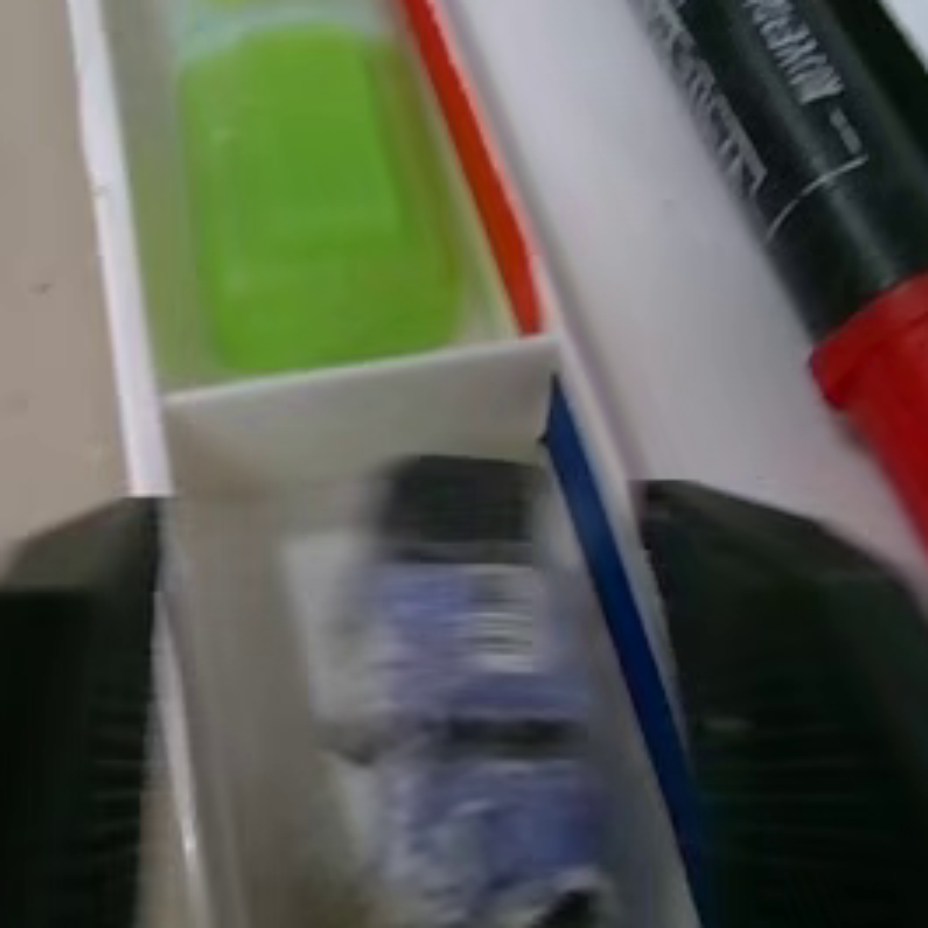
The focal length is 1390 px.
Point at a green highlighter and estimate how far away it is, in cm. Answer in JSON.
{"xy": [313, 169], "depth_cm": 13.8}
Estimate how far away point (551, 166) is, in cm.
15.9
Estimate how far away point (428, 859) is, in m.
0.103
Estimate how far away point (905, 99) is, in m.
0.140
